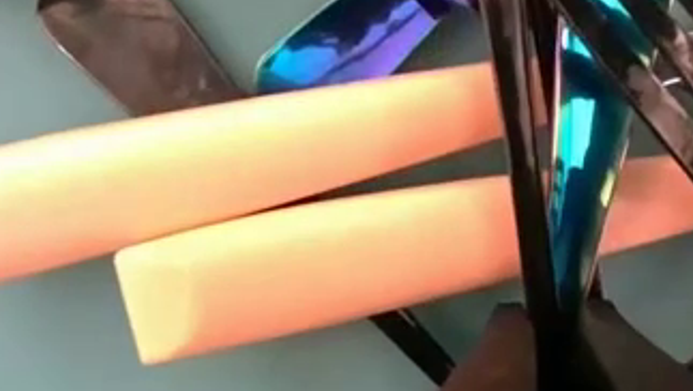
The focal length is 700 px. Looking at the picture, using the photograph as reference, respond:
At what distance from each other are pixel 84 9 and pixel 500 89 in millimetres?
67

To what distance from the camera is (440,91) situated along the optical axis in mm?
99

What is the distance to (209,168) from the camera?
0.102m

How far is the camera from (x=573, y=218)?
9.5 cm

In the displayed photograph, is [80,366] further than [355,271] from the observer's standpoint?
Yes

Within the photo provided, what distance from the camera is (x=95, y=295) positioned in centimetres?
12.6

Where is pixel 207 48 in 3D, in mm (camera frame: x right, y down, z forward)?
(-21, -23, 118)

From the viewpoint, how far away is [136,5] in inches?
4.63

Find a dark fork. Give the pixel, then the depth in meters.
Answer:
(533, 170), 0.094 meters

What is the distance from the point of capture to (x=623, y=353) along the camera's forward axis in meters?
0.081

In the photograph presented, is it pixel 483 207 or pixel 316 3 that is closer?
pixel 483 207

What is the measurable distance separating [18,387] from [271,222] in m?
0.059

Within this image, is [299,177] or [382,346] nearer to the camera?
[299,177]

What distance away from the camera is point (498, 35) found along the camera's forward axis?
95 mm

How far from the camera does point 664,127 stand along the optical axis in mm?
89

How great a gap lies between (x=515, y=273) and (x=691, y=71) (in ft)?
0.125

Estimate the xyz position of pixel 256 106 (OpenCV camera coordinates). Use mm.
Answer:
(-12, -12, 102)
